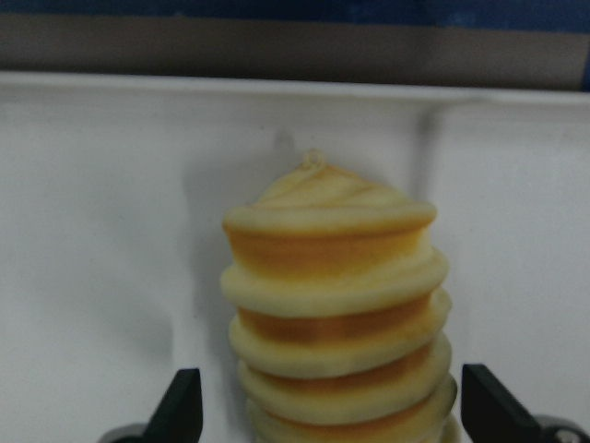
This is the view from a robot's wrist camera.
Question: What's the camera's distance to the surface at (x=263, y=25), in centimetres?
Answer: 12.0 cm

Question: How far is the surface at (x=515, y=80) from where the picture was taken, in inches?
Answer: 4.9 in

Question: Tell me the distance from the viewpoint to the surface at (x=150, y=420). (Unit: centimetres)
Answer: 11.3 cm

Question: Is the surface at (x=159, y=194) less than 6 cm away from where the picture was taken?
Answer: no

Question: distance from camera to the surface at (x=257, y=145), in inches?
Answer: 5.1 in

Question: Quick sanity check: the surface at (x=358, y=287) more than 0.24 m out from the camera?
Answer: no

